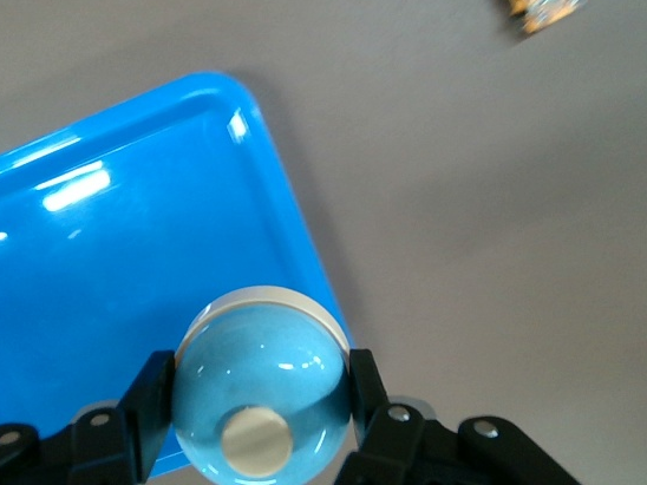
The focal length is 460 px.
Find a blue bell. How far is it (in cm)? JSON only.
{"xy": [257, 380], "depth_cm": 12.7}
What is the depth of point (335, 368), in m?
0.135
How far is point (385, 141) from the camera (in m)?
0.334
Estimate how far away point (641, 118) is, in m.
0.328
